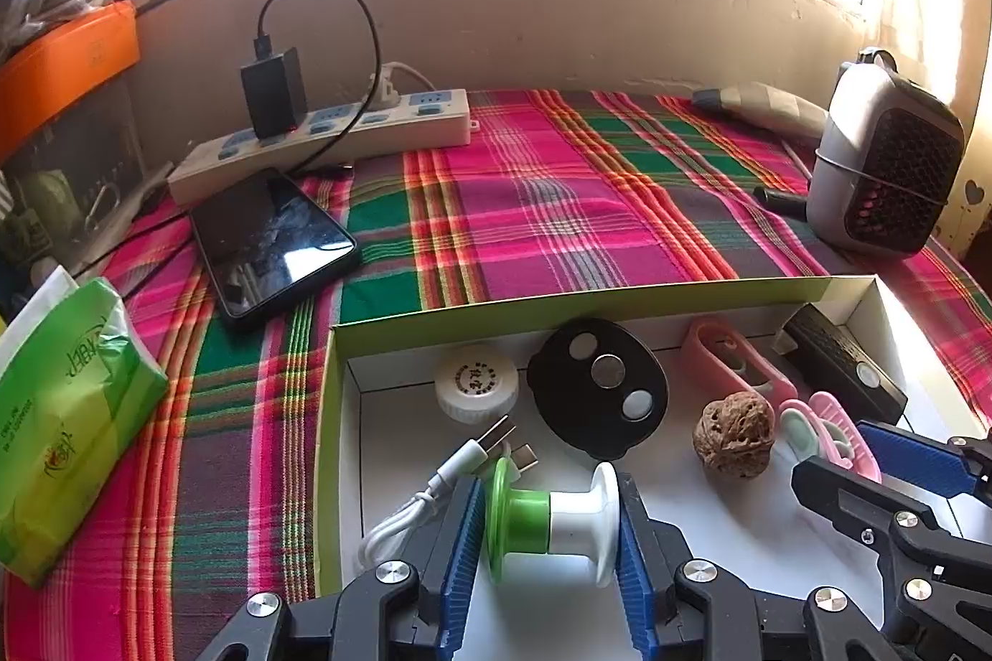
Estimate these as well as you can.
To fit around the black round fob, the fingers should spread 4.6 centimeters.
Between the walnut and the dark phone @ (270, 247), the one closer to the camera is the walnut.
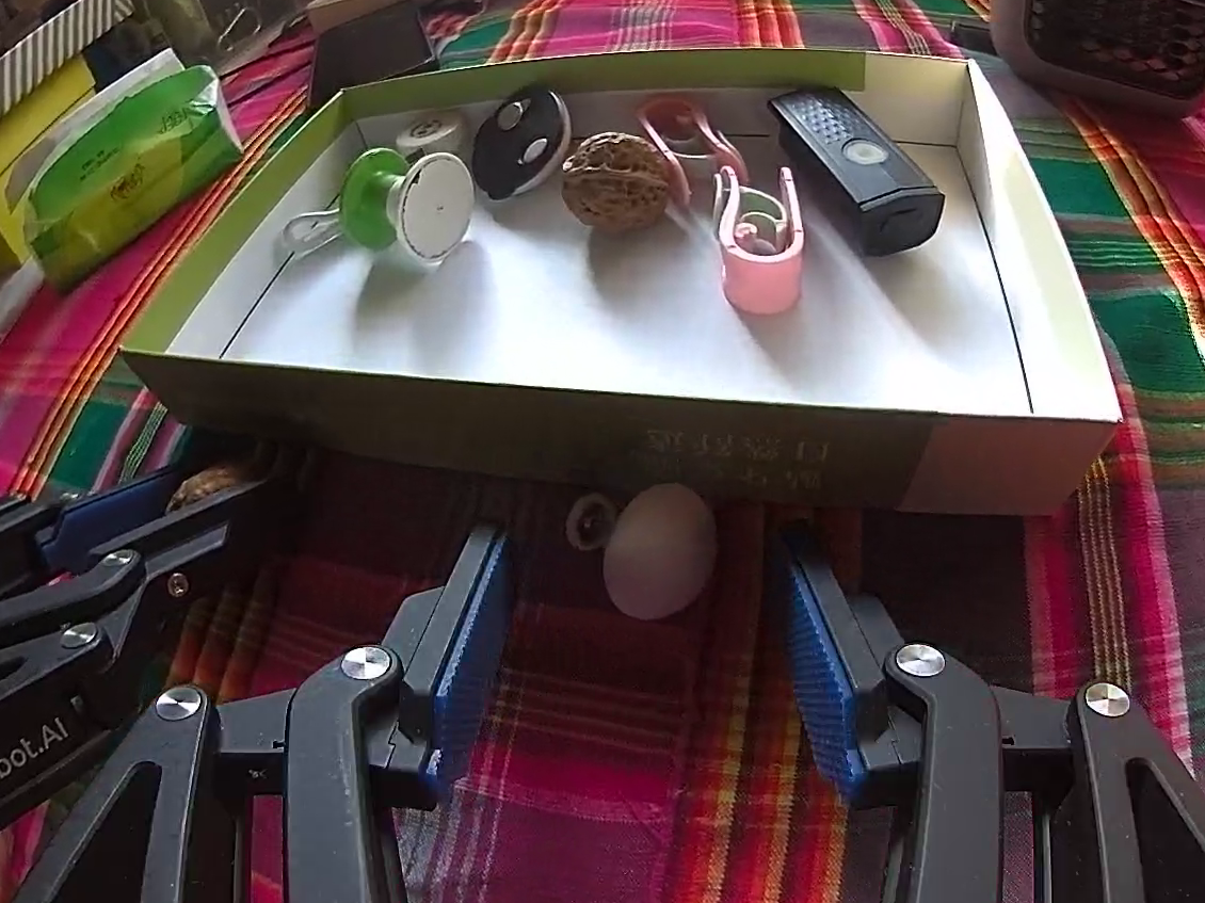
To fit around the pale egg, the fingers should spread 2.0 centimeters.
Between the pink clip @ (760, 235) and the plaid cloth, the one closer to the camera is the plaid cloth.
